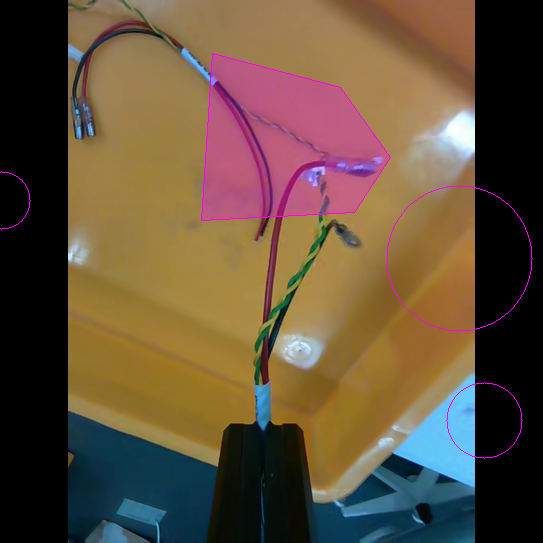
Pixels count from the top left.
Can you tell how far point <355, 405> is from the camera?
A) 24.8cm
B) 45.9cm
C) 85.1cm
A) 24.8cm
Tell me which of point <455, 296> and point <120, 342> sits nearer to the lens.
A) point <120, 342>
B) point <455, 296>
B) point <455, 296>
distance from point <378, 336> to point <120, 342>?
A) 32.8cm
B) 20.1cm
B) 20.1cm
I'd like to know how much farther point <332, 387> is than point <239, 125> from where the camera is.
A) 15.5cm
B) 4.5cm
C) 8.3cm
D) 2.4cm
C) 8.3cm
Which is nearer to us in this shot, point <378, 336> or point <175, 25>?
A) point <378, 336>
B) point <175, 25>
B) point <175, 25>
